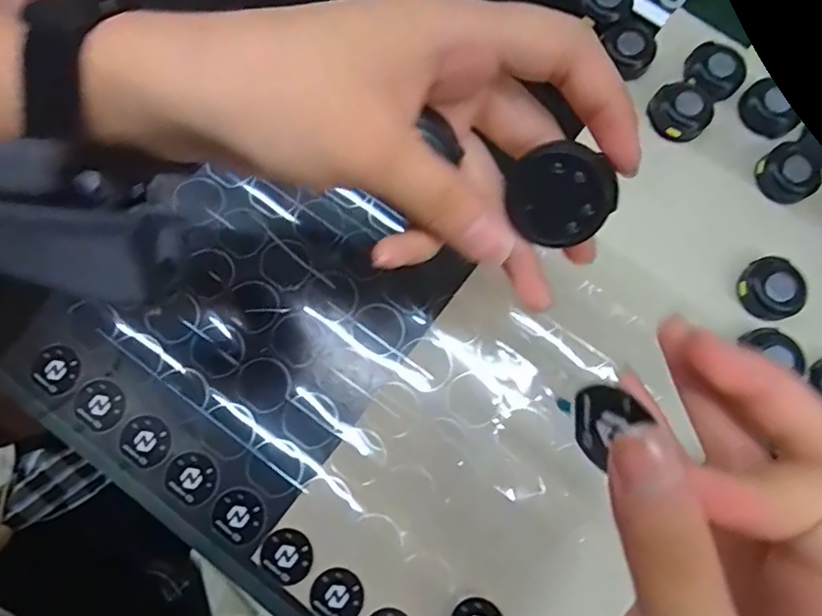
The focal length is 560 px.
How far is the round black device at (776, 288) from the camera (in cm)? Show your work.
Edges: (735, 289), (807, 289)
Actual size ≈ 3.5 cm
Size in the image = 807 - 735 = 72 px
Distance from the camera = focal length × actual size / size in the image = 560 × 3.5 / 72 = 27.2 cm
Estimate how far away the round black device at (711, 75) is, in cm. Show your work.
Edges: (692, 51), (739, 87)
Actual size ≈ 3.2 cm
Size in the image = √((739 - 692)² + (87 - 51)²) = 59 px
Distance from the camera = focal length × actual size / size in the image = 560 × 3.2 / 59 = 30.4 cm
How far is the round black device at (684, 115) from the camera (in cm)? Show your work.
Edges: (646, 112), (713, 112)
Actual size ≈ 3.5 cm
Size in the image = 713 - 646 = 67 px
Distance from the camera = focal length × actual size / size in the image = 560 × 3.5 / 67 = 29.3 cm
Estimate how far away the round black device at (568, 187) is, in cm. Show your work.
Edges: (504, 196), (618, 195)
Actual size ≈ 3.3 cm
Size in the image = √((618 - 504)² + (196 - 195)²) = 114 px
Distance from the camera = focal length × actual size / size in the image = 560 × 3.3 / 114 = 16.2 cm
